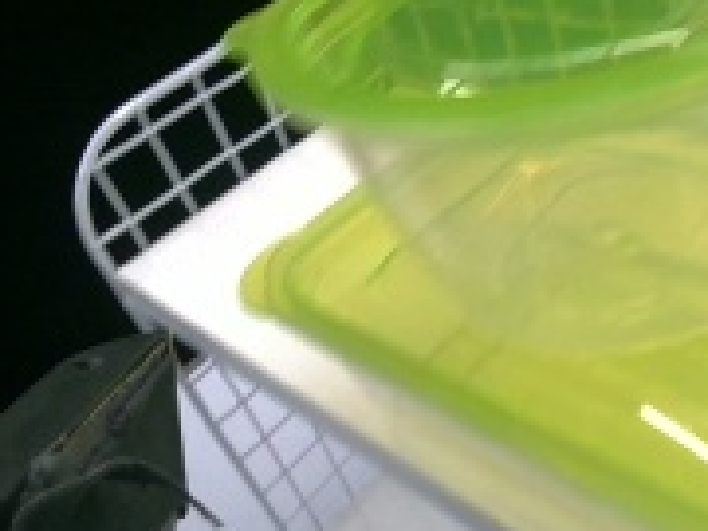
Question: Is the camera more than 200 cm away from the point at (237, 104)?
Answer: Nope

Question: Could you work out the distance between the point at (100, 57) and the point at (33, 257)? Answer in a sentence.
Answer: The point at (100, 57) and the point at (33, 257) sit about 27.5 cm from each other.

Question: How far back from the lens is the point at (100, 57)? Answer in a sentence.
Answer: Seen from the camera, the point at (100, 57) lies at a depth of 115.8 cm.

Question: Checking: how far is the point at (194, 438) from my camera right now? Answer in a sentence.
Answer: The photo places the point at (194, 438) at a depth of 55.9 cm.

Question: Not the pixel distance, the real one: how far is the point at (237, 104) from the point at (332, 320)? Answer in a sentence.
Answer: The point at (332, 320) lies at a distance from the point at (237, 104) of about 75.4 cm.

